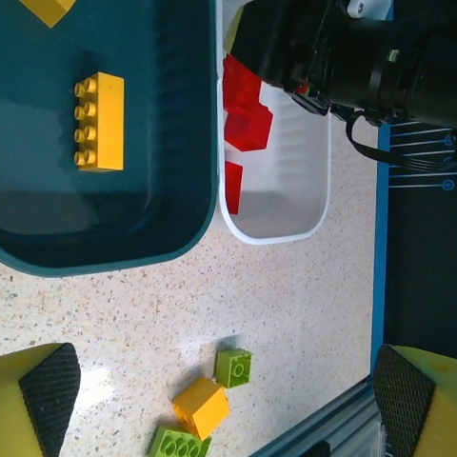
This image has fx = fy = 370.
<question>If the dark teal tray at 52,219 were pushed to the left in the image, would it end up nearer the photo's centre?
[A] no
[B] yes</question>
<answer>[A]</answer>
<question>If this photo were flipped vertically, which side would the yellow-orange lego at 99,111 be on, right or left?
[A] right
[B] left</question>
<answer>[B]</answer>
<question>To push the yellow-orange lego at 99,111 aside, should the gripper travel along the right or left part of the frame?
[A] left
[B] right</question>
<answer>[A]</answer>
